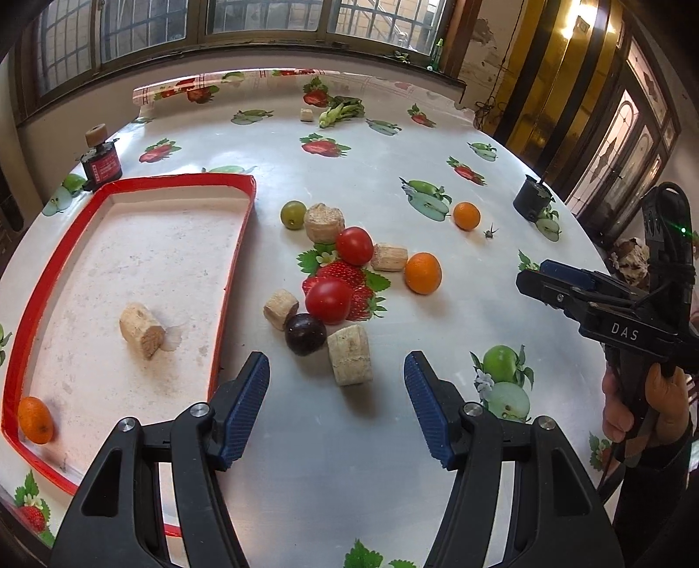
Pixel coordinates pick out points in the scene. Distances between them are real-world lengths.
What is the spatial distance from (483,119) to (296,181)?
1.504 meters

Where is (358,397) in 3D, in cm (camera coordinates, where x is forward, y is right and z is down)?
(17.0, 1.5, 7.4)

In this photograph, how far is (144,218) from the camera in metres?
0.230

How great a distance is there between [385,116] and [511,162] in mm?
313

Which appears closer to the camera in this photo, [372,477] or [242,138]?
[372,477]

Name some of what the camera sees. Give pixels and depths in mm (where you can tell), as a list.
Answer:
- red-rimmed white tray (130,187): 229 mm
- dark plum (305,334): 169 mm
- tan chunk (142,335): 139 mm
- dark jar (101,162)
- green fruit (293,214): 238 mm

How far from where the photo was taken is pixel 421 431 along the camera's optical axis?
0.159 metres

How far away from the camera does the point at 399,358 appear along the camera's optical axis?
19.2cm

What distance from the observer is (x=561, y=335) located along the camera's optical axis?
0.756 ft

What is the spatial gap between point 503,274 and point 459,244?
0.211ft

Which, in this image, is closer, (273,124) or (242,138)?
(242,138)

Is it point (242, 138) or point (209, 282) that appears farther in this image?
point (242, 138)

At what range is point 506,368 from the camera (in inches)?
7.80

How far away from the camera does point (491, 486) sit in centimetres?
4.3

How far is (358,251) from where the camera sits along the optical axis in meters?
0.223

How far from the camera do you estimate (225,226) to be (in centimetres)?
24.0

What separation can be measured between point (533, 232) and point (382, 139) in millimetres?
311

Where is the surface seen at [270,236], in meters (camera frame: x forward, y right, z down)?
(0.243, -0.061, -0.047)
